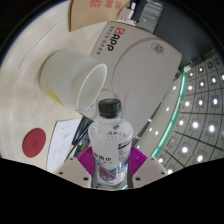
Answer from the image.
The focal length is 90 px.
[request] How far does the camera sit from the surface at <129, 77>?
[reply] roughly 19.1 centimeters
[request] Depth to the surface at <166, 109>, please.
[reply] roughly 360.4 centimeters
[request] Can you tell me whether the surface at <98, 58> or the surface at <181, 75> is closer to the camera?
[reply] the surface at <98, 58>
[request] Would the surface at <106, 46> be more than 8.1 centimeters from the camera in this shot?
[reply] yes
